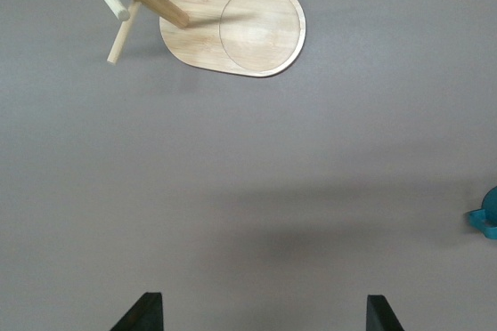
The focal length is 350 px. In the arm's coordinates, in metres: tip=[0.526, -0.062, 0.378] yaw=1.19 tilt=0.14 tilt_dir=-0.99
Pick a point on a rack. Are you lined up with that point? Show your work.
Rack: at (237, 28)
Spot straight below the gripper: (301, 160)
Error right in the picture ≈ -0.092 m
Error up in the picture ≈ 0.199 m
Picture right, in the arm's axes = (cos(yaw), sin(yaw)) = (cos(1.19), sin(1.19)) = (0.372, 0.928)
Picture up, in the arm's axes = (-sin(yaw), cos(yaw)) = (-0.928, 0.372)
Move = error right × picture right + error up × picture up = -0.092 × (0.372, 0.928) + 0.199 × (-0.928, 0.372) = (-0.219, -0.011) m
New position = tip + move = (0.526, -0.062) + (-0.219, -0.011) = (0.307, -0.073) m
Distance to move = √((-0.219)² + (-0.011)²) = 0.219 m
Lined up (within 0.02 m)? 0.219 ≥ 0.02, so no
